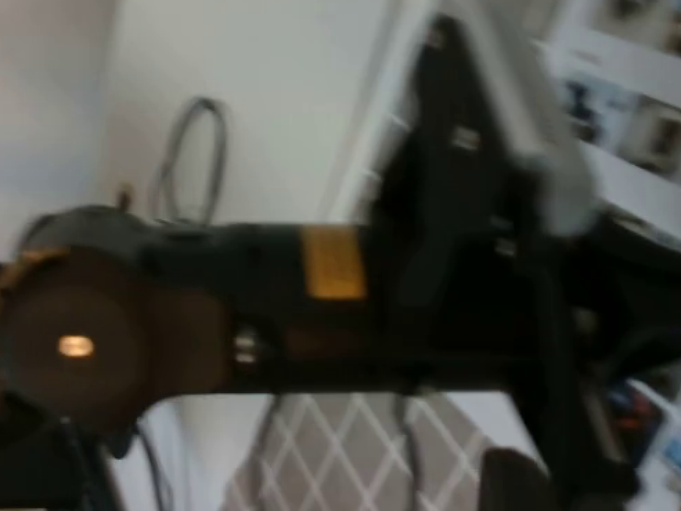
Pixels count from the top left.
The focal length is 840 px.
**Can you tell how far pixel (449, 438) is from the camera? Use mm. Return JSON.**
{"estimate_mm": 459}

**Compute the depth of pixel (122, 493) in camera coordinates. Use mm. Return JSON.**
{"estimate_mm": 869}

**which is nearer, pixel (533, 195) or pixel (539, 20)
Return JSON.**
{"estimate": "pixel (533, 195)"}

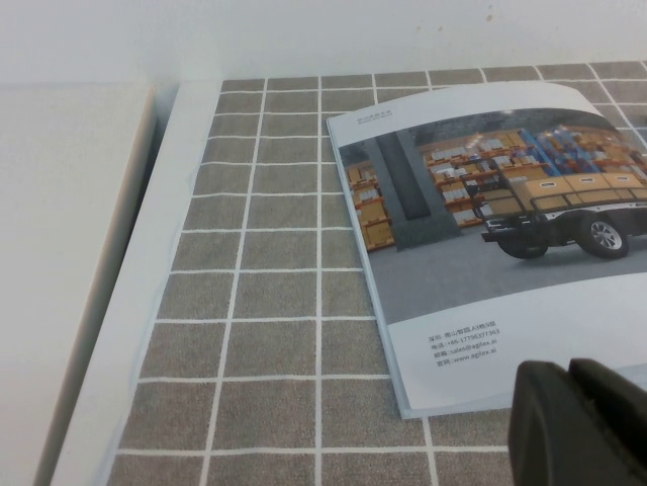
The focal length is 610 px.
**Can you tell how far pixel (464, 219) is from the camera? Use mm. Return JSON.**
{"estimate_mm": 370}

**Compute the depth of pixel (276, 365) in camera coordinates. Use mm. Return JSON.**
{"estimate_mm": 304}

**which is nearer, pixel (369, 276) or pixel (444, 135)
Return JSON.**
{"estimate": "pixel (369, 276)"}

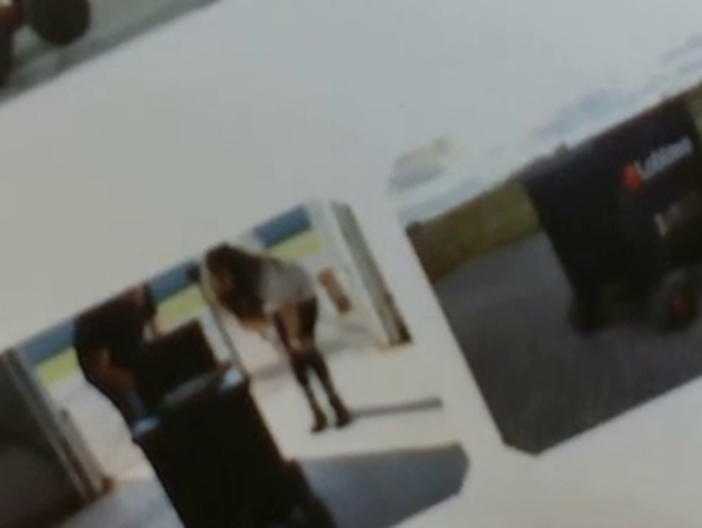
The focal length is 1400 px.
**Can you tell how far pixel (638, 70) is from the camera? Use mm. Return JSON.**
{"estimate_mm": 127}

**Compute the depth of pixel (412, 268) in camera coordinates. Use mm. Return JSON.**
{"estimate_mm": 121}

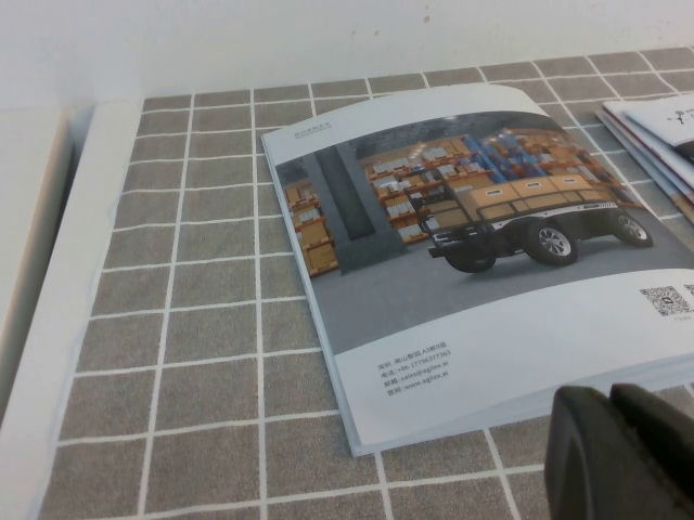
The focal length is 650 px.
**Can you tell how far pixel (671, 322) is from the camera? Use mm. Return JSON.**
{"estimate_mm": 308}

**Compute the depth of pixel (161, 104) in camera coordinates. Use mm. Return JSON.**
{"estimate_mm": 539}

